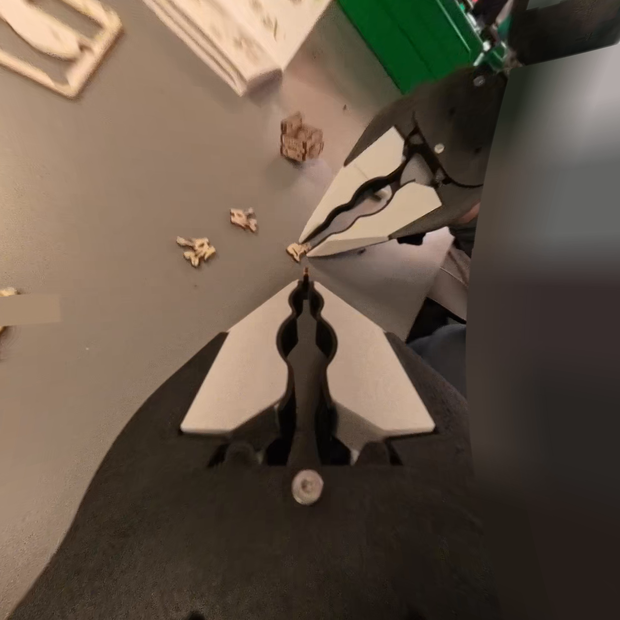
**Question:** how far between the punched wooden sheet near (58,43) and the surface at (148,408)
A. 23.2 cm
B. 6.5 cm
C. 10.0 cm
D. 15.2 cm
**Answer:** A

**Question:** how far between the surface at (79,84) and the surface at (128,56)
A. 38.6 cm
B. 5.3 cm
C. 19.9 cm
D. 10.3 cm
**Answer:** B

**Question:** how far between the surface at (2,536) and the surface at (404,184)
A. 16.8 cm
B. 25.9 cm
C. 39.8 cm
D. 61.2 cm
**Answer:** B

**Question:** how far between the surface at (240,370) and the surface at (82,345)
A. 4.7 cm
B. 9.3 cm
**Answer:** B

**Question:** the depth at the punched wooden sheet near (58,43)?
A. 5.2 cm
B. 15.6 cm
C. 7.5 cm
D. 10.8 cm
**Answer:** B

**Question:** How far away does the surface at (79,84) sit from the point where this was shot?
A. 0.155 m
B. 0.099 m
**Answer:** A

